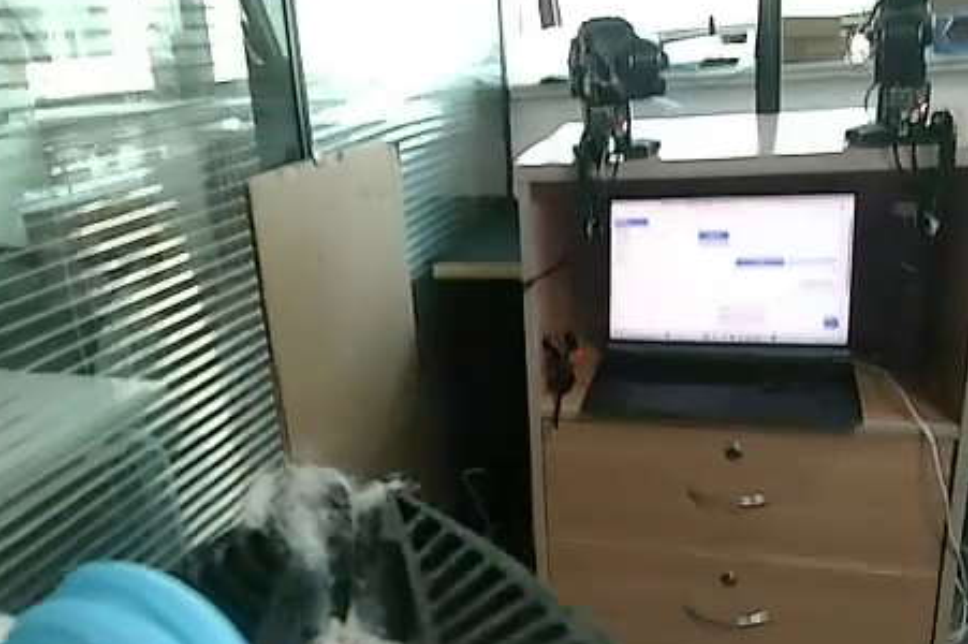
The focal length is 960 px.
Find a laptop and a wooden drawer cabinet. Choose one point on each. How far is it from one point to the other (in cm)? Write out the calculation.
Laptop: at (730, 290), depth ≈ 139.4 cm
Wooden drawer cabinet: at (730, 561), depth ≈ 130.4 cm
Offset across the image ≈ 37.3 cm
Depth offset = 139.4 - 130.4 = 9.0 cm
Straight-line distance = √(offset across the image² + depth offset²) = √(37.3² + 9.0²) = 38.4 cm
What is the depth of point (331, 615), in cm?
12.2
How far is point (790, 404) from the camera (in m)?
1.252
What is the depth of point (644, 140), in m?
1.193
